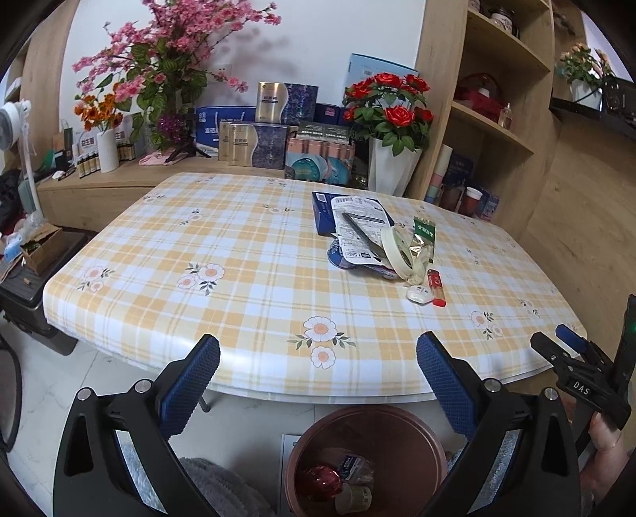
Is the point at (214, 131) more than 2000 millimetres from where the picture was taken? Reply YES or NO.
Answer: NO.
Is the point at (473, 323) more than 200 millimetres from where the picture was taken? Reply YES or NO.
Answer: YES.
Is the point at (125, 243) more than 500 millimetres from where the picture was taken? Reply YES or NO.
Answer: NO.
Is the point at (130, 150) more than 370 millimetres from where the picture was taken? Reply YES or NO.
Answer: YES.
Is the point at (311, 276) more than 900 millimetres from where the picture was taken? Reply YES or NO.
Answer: NO.
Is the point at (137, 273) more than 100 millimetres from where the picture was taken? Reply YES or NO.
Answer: YES.
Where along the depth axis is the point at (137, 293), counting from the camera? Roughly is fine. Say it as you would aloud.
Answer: Two hundred sixty-eight millimetres.
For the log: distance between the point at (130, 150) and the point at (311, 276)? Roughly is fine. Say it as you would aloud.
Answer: One thousand one hundred seventy-three millimetres.
